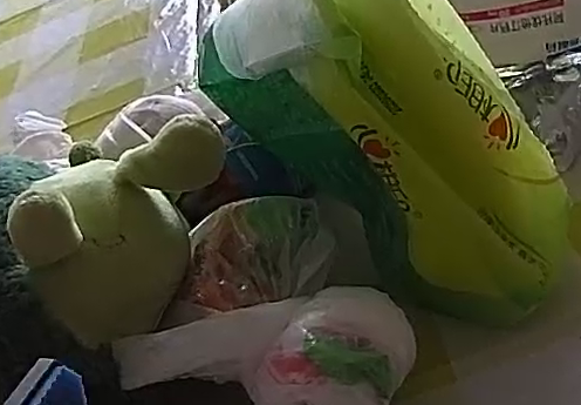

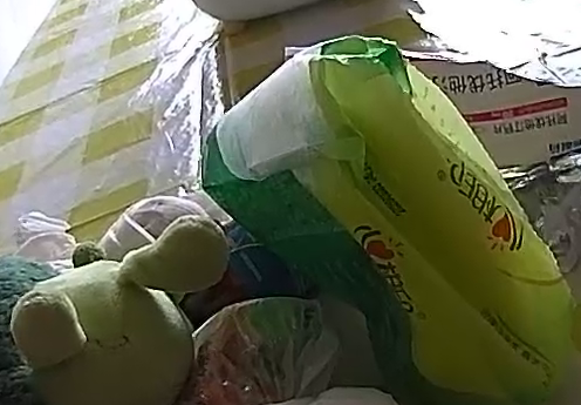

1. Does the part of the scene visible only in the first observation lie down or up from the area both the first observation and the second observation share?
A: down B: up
A: down
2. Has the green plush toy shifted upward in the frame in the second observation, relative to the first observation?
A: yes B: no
B: no
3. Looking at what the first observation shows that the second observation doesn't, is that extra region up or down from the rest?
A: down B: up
A: down
